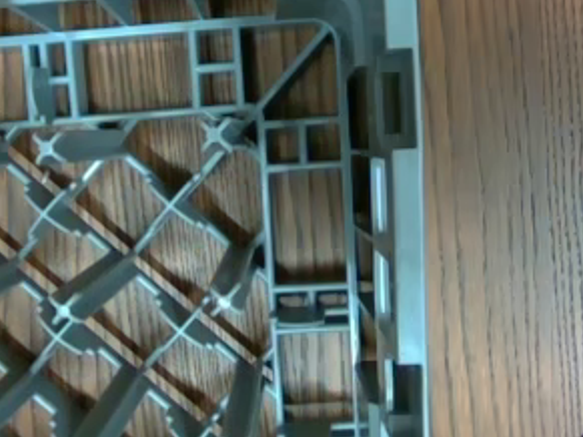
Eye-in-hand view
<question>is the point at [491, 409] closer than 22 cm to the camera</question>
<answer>no</answer>
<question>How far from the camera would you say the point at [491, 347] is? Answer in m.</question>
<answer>about 0.308 m</answer>
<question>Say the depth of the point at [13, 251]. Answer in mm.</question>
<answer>about 298 mm</answer>
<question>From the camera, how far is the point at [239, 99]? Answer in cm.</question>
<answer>about 28.2 cm</answer>
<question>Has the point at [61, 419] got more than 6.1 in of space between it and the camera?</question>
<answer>yes</answer>
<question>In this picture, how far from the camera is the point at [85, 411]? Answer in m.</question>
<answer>about 0.308 m</answer>
